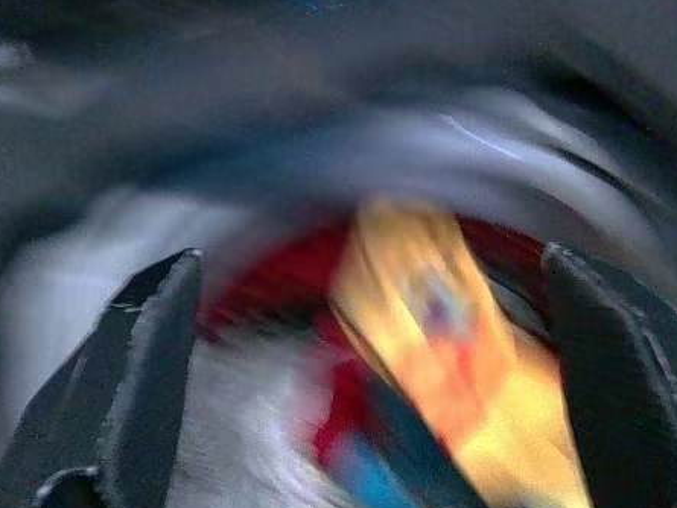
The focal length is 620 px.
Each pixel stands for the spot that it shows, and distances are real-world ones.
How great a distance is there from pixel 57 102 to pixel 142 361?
0.292 meters

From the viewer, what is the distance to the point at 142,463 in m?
0.075

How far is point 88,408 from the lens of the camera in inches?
2.78

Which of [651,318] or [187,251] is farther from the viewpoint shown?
[187,251]

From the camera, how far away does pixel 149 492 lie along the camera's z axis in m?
0.077

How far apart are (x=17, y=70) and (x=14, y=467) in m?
0.302

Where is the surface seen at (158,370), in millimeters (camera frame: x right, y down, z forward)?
(-24, 16, 82)

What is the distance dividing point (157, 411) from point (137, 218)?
0.334 meters

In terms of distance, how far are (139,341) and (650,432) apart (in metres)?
0.064

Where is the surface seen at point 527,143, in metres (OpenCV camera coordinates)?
(0.122, -0.072, 0.408)

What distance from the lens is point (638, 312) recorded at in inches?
3.33

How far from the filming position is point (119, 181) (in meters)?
0.384

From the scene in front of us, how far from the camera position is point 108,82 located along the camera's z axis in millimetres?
330

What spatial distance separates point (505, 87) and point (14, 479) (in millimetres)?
403

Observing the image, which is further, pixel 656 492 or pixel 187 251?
pixel 187 251

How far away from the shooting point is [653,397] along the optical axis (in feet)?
0.244

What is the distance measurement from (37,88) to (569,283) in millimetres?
300

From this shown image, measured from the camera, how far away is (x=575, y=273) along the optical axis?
99mm

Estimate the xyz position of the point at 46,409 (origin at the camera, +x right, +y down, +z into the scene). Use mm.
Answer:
(-35, 18, 71)

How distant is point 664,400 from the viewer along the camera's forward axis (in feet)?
0.238
